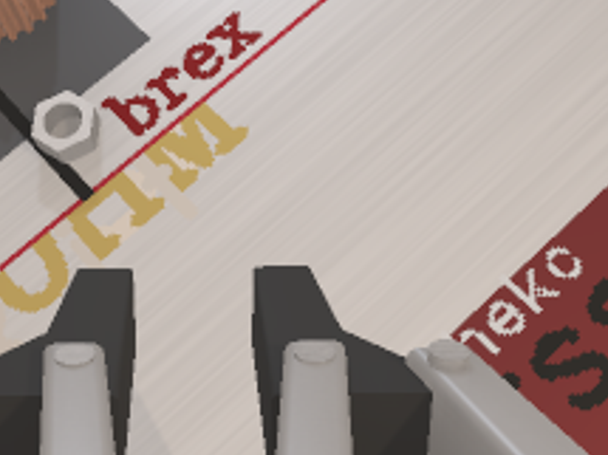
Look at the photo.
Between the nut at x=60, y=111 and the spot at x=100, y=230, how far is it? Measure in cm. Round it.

3 centimetres.

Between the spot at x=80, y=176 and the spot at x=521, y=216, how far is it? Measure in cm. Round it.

9 centimetres.

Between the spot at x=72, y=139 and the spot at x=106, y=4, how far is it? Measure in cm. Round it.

4 centimetres.

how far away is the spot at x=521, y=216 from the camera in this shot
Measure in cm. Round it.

19 centimetres.

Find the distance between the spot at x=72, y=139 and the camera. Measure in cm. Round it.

20 centimetres.

